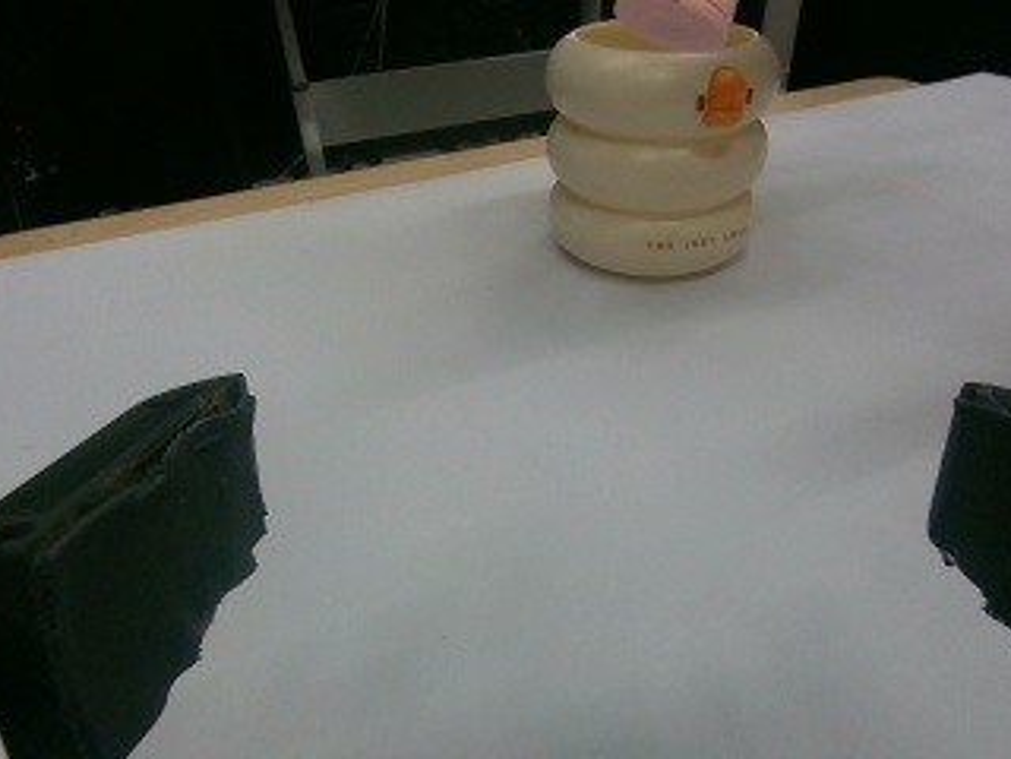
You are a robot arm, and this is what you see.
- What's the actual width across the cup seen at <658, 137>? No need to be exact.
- approx. 10 cm
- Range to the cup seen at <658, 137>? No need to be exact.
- approx. 28 cm
